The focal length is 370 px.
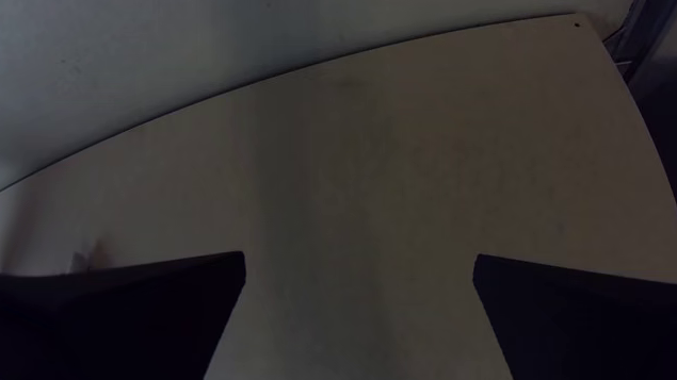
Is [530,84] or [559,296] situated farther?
[530,84]

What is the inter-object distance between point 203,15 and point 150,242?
26.3 cm

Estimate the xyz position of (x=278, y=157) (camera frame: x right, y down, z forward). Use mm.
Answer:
(-63, -34, 380)

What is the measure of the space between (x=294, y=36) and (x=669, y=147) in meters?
0.73

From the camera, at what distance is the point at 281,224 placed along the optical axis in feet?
1.17

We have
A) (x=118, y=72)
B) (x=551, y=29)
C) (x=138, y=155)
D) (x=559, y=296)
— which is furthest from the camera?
(x=138, y=155)

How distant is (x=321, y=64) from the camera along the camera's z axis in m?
0.41

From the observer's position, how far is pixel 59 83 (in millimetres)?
373

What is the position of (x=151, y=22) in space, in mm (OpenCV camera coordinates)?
(-203, -175, 326)

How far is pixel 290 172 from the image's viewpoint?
37.1cm

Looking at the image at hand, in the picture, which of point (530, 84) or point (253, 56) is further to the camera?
point (253, 56)

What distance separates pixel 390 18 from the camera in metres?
0.37

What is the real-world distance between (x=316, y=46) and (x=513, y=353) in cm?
38.5

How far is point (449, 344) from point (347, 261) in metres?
0.12

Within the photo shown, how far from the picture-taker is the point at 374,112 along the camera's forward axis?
0.37 metres

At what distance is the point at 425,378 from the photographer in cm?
27.8

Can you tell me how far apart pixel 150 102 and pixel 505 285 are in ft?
1.60

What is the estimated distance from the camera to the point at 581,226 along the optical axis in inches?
10.96

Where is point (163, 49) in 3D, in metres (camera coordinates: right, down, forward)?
(-0.204, -0.159, 0.366)

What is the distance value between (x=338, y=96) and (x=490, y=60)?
171mm

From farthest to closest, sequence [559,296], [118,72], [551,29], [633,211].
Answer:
1. [118,72]
2. [551,29]
3. [633,211]
4. [559,296]

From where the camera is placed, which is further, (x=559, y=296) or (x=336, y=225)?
(x=336, y=225)

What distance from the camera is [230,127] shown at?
41.1 cm
